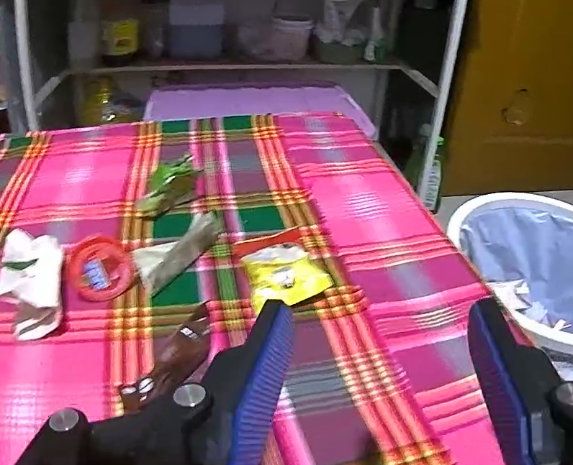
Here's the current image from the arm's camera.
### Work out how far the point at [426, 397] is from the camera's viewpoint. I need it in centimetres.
23.6

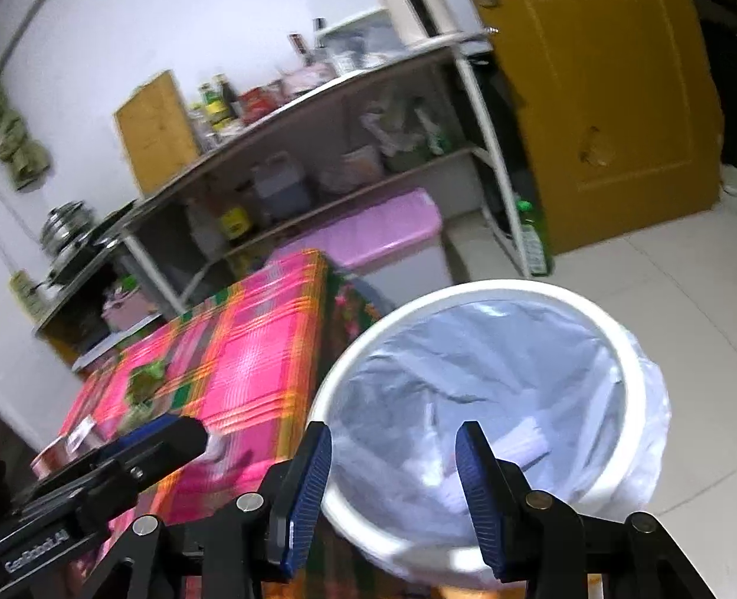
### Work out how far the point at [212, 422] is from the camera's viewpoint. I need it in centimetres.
28.3

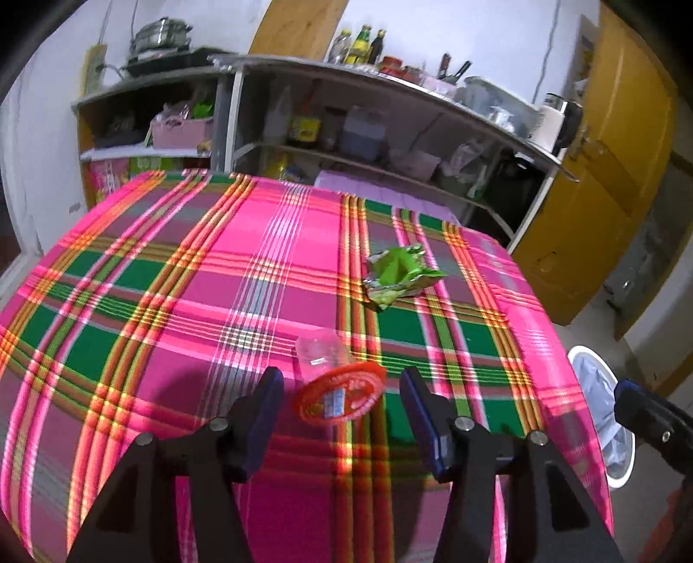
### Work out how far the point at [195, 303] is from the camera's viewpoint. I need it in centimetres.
16.2

